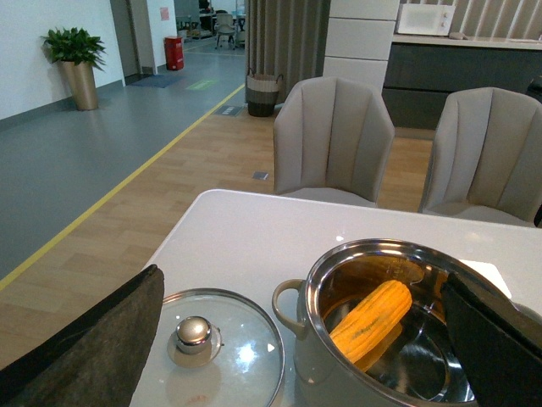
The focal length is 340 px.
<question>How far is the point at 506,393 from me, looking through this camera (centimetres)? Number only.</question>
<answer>7.6</answer>
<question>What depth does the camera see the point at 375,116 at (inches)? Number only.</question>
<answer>51.1</answer>
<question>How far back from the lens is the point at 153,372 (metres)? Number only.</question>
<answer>0.444</answer>
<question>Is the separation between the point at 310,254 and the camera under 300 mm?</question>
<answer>no</answer>
